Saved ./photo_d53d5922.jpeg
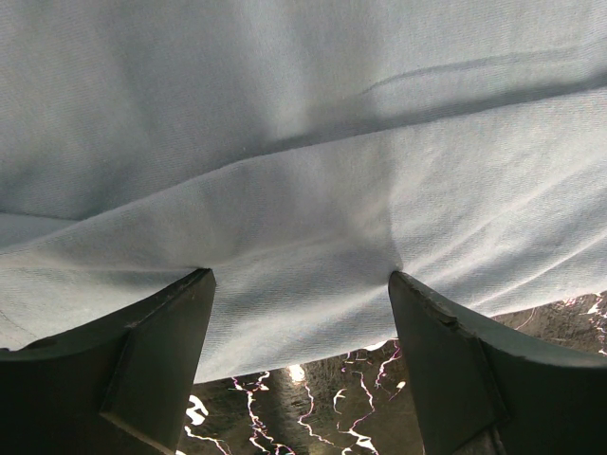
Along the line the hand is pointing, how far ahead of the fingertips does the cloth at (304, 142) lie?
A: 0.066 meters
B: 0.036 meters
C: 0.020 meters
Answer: C: 0.020 meters
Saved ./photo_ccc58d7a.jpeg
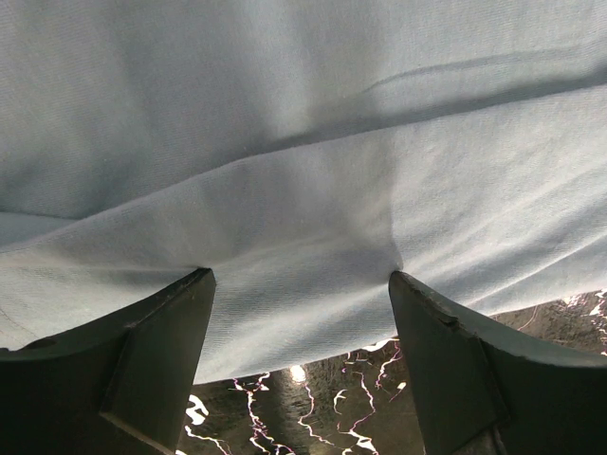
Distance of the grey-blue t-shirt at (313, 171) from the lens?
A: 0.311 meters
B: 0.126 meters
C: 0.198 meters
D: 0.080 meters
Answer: B: 0.126 meters
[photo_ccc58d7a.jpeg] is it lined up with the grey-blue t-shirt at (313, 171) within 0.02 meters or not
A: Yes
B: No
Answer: B: No
